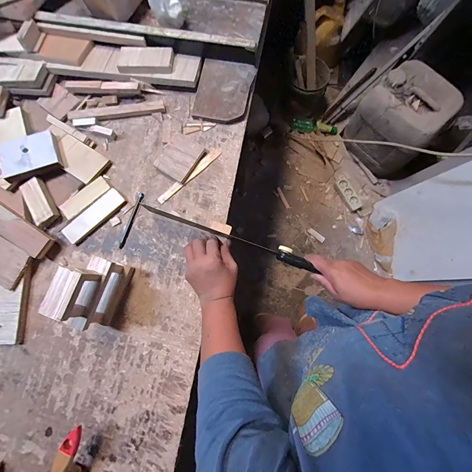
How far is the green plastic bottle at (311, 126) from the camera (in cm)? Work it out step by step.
Edge pixels: (290, 125), (337, 128)
True span parallel to the image plane ≈ 22.7 cm
Span in the image = √((337 − 290)² + (128 − 125)²) = 47 px
Focal length ≈ 260 px
Depth = focal length × true span ÷ span in the image = 260 × 22.7 ÷ 47 = 125.6 cm
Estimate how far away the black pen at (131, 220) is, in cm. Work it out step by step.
Edge pixels: (142, 192), (120, 249)
True span parallel to the image plane ≈ 11.9 cm
Span in the image = √((142 − 120)² + (249 − 192)²) = 61 px
Depth = focal length × true span ÷ span in the image = 260 × 11.9 ÷ 61 = 50.7 cm
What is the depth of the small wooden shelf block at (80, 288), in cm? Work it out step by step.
Edge pixels: (101, 257), (71, 327)
True span parallel to the image plane ≈ 12.1 cm
Span in the image = √((101 − 71)² + (327 − 257)²) = 76 px
Depth = focal length × true span ÷ span in the image = 260 × 12.1 ÷ 76 = 41.4 cm
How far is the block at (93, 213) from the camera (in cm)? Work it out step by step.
Edge pixels: (66, 239), (121, 194)
True span parallel to the image plane ≈ 13.8 cm
Span in the image = √((121 − 66)² + (239 − 194)²) = 71 px
Depth = focal length × true span ÷ span in the image = 260 × 13.8 ÷ 71 = 50.5 cm
